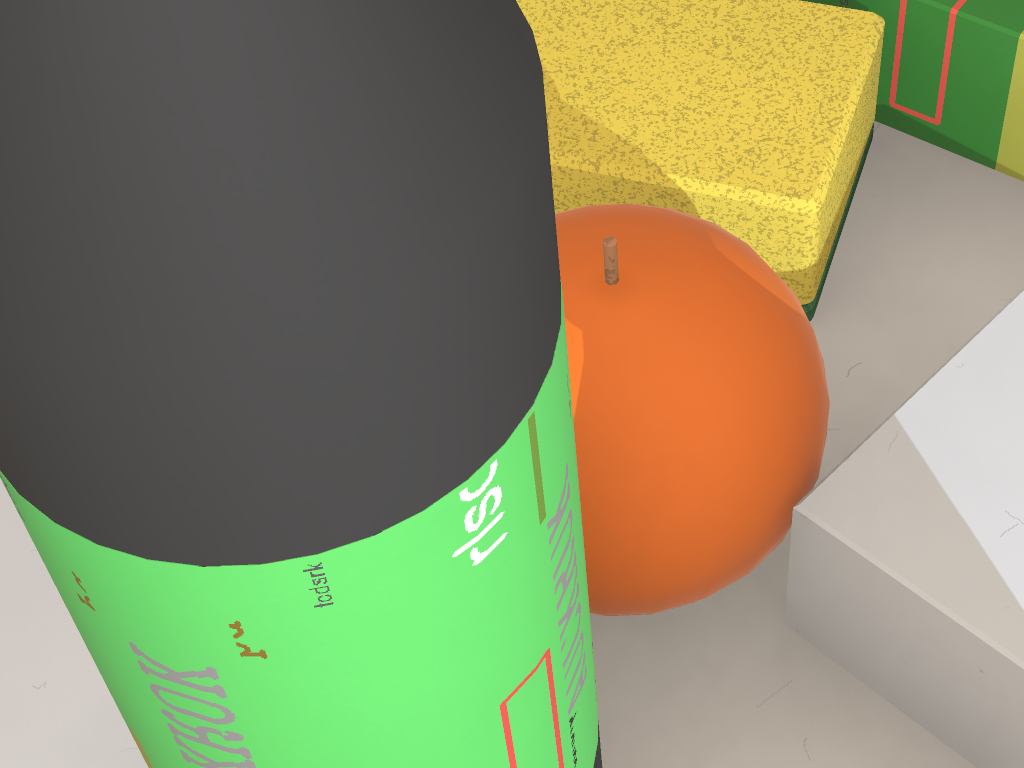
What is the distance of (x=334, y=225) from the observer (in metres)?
0.17

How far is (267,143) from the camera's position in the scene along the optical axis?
0.17 meters

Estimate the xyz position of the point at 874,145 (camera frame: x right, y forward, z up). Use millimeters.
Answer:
(91, 451, 60)

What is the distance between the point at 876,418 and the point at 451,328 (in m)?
0.23

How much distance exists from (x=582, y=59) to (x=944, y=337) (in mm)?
106

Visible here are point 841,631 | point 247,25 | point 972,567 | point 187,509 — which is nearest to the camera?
point 247,25

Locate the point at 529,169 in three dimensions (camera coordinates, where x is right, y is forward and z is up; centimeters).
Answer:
(0.2, 19.3, 2.3)

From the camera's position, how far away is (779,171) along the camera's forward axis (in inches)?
15.45

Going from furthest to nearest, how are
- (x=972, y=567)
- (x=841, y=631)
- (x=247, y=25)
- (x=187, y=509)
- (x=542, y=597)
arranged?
(x=841, y=631)
(x=972, y=567)
(x=542, y=597)
(x=187, y=509)
(x=247, y=25)

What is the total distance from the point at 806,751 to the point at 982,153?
168 mm

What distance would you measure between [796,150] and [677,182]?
0.03m

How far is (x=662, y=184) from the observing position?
0.40 m

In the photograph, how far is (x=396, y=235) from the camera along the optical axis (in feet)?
0.58

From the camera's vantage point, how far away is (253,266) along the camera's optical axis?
0.17 metres

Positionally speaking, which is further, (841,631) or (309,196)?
(841,631)

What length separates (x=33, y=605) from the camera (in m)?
0.38

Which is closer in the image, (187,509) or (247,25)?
(247,25)

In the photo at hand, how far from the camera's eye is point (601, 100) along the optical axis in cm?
41.1

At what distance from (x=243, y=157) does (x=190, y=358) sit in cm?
2.1

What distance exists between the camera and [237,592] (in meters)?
0.21

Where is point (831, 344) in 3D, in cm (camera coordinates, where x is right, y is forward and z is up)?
(7.3, 41.2, 0.9)

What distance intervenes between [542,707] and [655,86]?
192 mm
